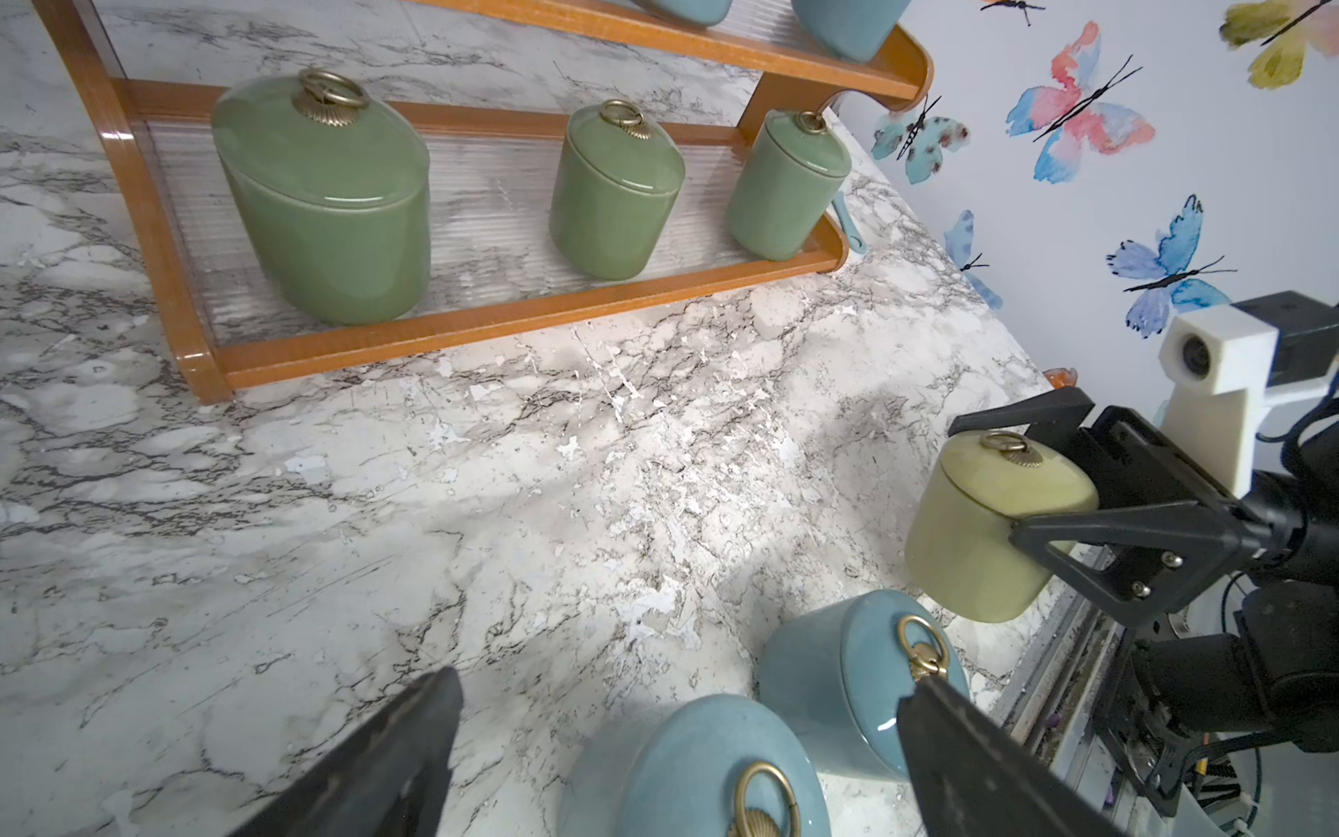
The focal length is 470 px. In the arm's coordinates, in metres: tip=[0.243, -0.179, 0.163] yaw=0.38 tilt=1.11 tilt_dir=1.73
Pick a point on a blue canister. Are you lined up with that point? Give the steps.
Blue canister: pixel (848, 658)
Where the gripper would land if lowered vertically: (540, 731)
Error right in the picture ≈ 0.115 m
Error up in the picture ≈ 0.024 m
Picture right, in the arm's axes = (cos(yaw), sin(yaw)) = (cos(0.38), sin(0.38)) = (0.929, 0.371)
Picture up, in the arm's axes = (-sin(yaw), cos(yaw)) = (-0.371, 0.929)
Move = error right × picture right + error up × picture up = 0.115 × (0.929, 0.371) + 0.024 × (-0.371, 0.929) = (0.098, 0.065) m
Goal = tip + move = (0.243, -0.179) + (0.098, 0.065) = (0.341, -0.114) m
Distance to move = √(0.098² + 0.065²) = 0.118 m
Lined up (within 0.02 m)? 0.118 ≥ 0.02, so no
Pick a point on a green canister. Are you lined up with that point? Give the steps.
Green canister: pixel (797, 167)
Where the gripper would land if lowered vertically: (540, 731)
Error right in the picture ≈ 0.121 m
Error up in the picture ≈ 0.340 m
Picture right, in the arm's axes = (cos(yaw), sin(yaw)) = (cos(0.38), sin(0.38)) = (0.929, 0.371)
Picture up, in the arm's axes = (-sin(yaw), cos(yaw)) = (-0.371, 0.929)
Move = error right × picture right + error up × picture up = 0.121 × (0.929, 0.371) + 0.340 × (-0.371, 0.929) = (-0.014, 0.361) m
Goal = tip + move = (0.243, -0.179) + (-0.014, 0.361) = (0.229, 0.182) m
Distance to move = √((-0.014)² + 0.361²) = 0.361 m
Lined up (within 0.02 m)? 0.361 ≥ 0.02, so no
